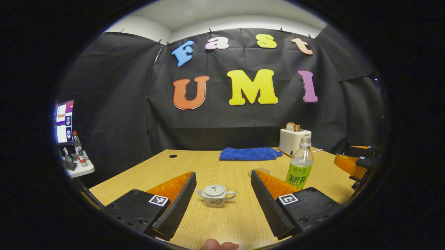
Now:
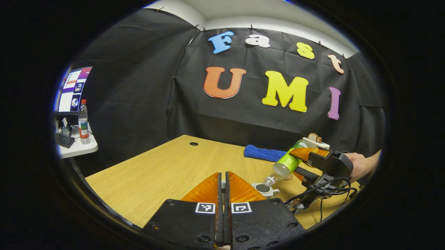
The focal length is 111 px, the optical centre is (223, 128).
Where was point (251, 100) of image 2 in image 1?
[218, 104]
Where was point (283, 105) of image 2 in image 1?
[252, 101]
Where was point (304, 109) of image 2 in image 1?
[275, 100]
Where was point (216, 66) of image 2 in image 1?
[181, 79]
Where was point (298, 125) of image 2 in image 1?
[272, 117]
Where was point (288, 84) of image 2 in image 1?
[252, 80]
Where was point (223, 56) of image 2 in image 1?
[186, 67]
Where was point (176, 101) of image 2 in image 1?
[153, 119]
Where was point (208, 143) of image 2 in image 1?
[187, 153]
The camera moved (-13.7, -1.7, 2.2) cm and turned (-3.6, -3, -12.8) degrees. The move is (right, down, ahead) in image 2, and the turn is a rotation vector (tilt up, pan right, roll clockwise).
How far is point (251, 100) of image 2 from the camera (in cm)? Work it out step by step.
Match in image 1: (218, 104)
Lens distortion: too large to triangulate
Depth ≈ 72.1 cm
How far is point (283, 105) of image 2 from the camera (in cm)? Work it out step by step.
Match in image 1: (252, 101)
Lens distortion: too large to triangulate
Depth ≈ 66.7 cm
